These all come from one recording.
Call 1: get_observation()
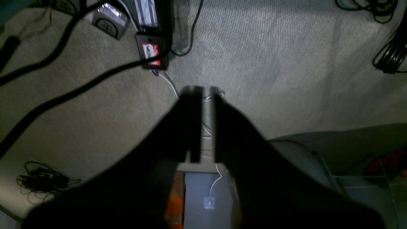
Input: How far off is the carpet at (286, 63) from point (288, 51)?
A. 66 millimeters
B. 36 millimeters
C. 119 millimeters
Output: B
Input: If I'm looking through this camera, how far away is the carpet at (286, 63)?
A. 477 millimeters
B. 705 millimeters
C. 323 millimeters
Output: A
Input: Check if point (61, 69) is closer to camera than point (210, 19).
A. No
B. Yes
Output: A
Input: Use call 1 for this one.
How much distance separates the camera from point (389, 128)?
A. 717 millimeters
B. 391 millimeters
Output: A
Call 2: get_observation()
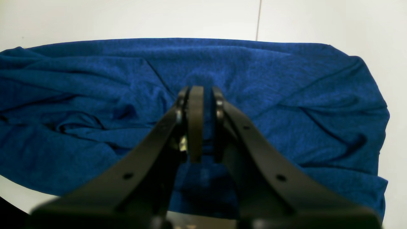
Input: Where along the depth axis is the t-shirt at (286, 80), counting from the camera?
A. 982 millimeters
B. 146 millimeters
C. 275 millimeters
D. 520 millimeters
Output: B
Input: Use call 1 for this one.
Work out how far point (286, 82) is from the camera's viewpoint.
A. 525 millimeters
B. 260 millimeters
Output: A
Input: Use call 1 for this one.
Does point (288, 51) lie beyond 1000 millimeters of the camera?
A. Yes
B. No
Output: B
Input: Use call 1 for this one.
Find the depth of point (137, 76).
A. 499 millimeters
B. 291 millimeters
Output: A
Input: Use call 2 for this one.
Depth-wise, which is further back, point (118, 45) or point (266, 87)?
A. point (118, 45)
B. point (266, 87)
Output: A
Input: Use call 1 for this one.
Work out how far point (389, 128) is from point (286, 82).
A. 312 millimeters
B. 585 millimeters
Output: B
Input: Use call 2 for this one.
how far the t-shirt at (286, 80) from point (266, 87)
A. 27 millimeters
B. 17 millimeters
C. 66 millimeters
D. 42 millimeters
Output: B
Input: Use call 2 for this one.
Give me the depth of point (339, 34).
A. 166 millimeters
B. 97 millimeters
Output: A
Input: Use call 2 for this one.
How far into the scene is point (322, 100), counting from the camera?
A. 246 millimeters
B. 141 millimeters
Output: B
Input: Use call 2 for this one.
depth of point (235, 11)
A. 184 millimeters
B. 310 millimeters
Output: A
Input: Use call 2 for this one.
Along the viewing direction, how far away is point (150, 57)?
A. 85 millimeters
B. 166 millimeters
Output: B
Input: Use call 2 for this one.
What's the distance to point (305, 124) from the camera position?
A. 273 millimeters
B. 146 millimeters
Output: B
